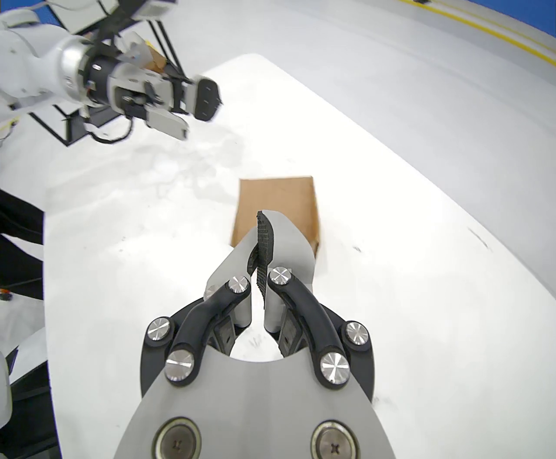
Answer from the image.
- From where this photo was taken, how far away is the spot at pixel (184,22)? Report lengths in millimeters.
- 2572 mm
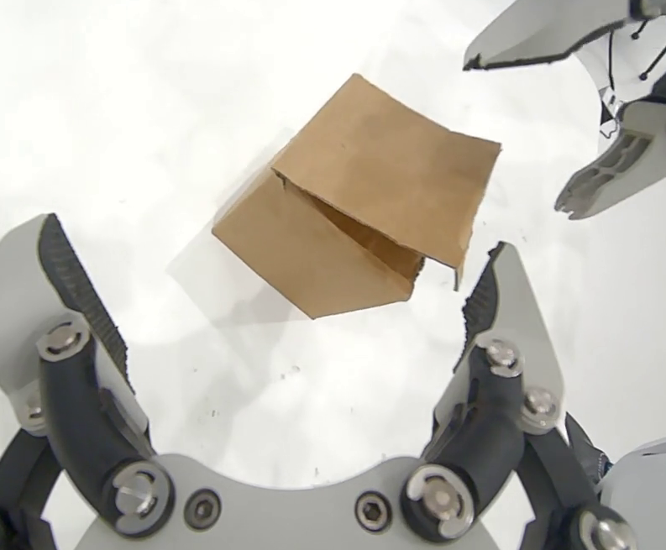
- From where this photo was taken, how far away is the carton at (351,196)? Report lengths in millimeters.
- 153 mm
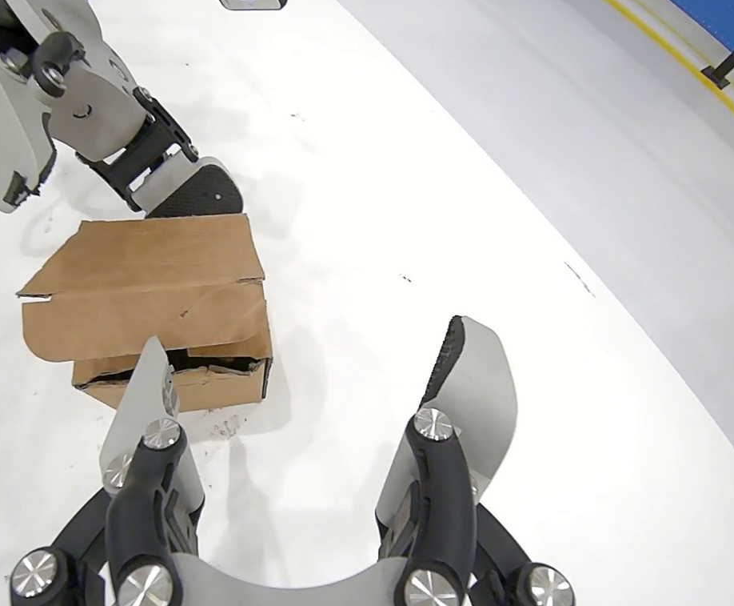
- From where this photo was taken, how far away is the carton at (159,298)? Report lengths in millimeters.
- 131 mm
